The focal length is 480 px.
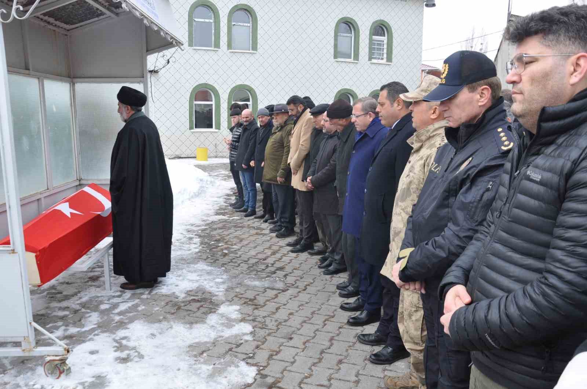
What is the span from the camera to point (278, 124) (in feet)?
26.6

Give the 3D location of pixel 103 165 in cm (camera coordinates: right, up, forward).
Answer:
(-261, 40, 653)

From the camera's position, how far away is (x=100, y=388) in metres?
3.17

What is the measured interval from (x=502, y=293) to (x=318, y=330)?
278cm

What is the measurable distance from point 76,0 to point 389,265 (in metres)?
4.03

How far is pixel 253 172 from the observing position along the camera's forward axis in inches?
368

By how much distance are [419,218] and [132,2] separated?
9.30 ft

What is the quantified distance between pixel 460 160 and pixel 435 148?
58cm

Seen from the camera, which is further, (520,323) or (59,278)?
(59,278)

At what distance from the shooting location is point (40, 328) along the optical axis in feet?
11.0

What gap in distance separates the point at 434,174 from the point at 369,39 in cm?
2087

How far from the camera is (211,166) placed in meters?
17.6

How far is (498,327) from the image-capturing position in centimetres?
149

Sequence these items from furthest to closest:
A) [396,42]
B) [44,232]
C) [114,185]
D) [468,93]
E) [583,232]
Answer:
[396,42]
[114,185]
[44,232]
[468,93]
[583,232]

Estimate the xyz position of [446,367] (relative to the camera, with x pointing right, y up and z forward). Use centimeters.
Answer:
(74, -83, 229)

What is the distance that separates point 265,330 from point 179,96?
54.6ft

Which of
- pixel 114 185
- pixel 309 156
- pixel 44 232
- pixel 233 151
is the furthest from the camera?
pixel 233 151

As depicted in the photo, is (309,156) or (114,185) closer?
(114,185)

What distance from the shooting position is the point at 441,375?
236 cm

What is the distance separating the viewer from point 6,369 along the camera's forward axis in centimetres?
344

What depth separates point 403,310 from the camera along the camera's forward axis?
2.96 m

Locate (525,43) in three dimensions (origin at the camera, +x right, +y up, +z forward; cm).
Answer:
(78, 51, 161)

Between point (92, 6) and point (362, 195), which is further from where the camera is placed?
point (92, 6)
